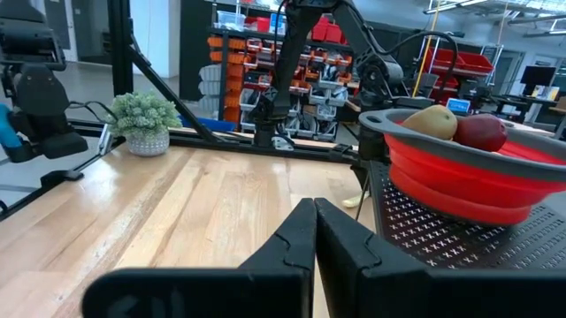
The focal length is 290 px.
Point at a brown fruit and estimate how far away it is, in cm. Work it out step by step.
Location: (431, 122)
Edge pixels: (414, 113), (456, 127)
Apparent span = √((456 − 414)² + (127 − 113)²) = 44 px
True span ≈ 4.7 cm
Depth = focal length × true span / apparent span = 290 × 4.7 / 44 = 31.0 cm
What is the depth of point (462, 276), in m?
0.034
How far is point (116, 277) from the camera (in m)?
0.035
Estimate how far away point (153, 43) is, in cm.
476.0
